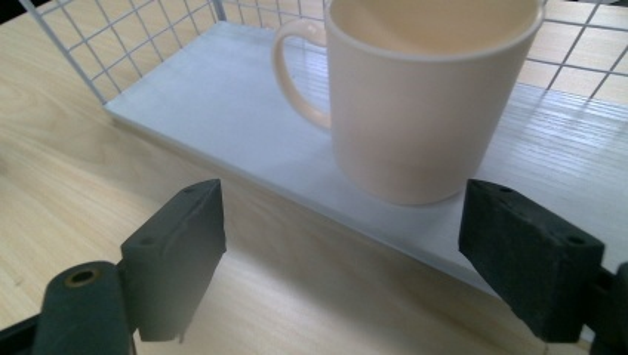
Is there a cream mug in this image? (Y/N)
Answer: Y
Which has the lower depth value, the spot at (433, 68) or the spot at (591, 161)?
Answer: the spot at (433, 68)
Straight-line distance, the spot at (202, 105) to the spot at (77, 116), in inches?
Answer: 5.2in
